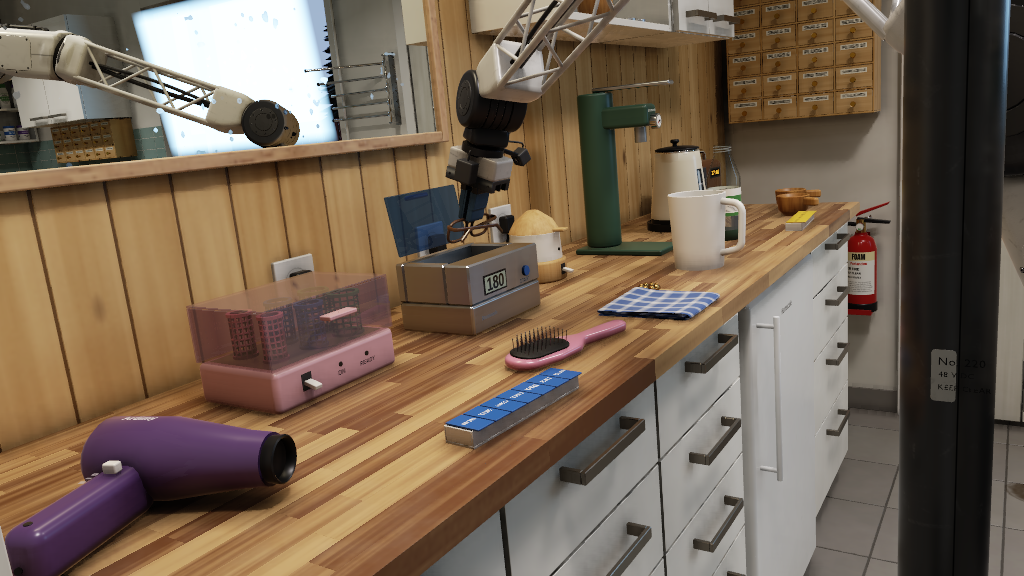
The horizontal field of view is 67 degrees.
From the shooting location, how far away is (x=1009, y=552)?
6.733 feet

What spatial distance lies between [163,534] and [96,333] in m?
0.433

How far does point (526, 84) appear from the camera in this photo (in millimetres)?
1147

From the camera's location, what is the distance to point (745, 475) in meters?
1.552

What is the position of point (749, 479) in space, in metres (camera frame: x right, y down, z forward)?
(0.474, 0.382, 1.550)

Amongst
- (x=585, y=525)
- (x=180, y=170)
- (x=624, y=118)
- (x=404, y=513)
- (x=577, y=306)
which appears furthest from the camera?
(x=624, y=118)

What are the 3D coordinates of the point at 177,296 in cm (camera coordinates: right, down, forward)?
(-47.7, 1.2, 110.7)

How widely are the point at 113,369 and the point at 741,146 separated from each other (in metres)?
2.606

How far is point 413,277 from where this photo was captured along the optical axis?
4.161 ft

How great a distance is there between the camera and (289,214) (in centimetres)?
127.2

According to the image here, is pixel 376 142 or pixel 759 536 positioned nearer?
pixel 376 142

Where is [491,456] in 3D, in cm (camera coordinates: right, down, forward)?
(-2.1, 16.9, 78.1)

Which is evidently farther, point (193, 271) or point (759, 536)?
point (759, 536)

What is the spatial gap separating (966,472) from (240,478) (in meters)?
0.575

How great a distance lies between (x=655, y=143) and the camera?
8.310ft

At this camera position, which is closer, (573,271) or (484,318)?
(484,318)

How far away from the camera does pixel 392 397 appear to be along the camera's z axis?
98.4 cm

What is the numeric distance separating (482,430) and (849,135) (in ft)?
8.304

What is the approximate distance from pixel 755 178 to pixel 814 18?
2.095ft

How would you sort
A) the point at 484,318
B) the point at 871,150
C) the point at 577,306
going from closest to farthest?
the point at 484,318
the point at 577,306
the point at 871,150

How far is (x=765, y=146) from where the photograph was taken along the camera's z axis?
3045 mm

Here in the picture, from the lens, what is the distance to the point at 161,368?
42.93 inches

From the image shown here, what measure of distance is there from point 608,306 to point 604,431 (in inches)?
13.62
